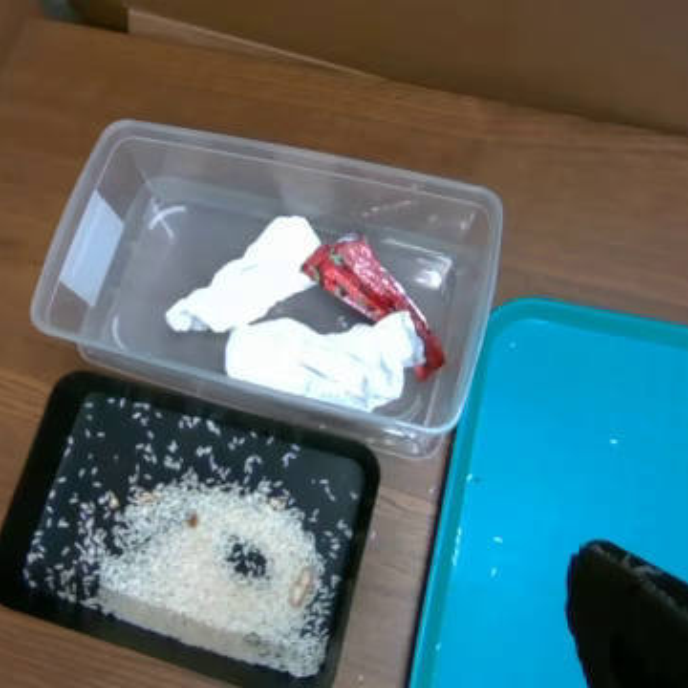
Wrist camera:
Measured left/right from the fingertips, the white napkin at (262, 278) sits 1.2 centimeters to the left.
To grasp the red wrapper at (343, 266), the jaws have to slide right.
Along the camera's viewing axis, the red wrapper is 51.0 centimeters out.
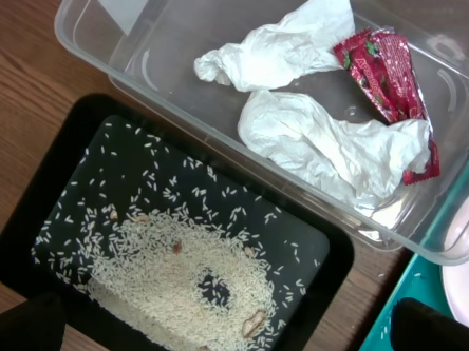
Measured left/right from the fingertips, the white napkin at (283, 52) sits 4.6 centimeters to the right.
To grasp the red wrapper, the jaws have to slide right.
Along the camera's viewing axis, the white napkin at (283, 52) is 29.0 centimeters out.
